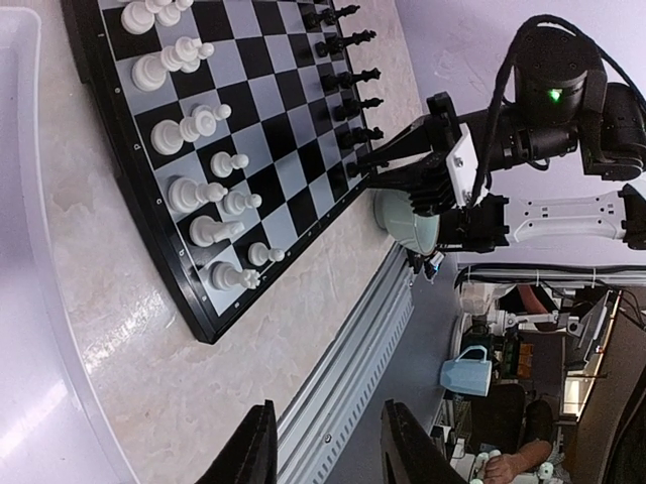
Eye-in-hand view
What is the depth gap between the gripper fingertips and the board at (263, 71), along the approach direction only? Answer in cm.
21.0
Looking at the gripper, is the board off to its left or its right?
left
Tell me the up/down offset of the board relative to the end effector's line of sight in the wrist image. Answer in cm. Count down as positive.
-9.5
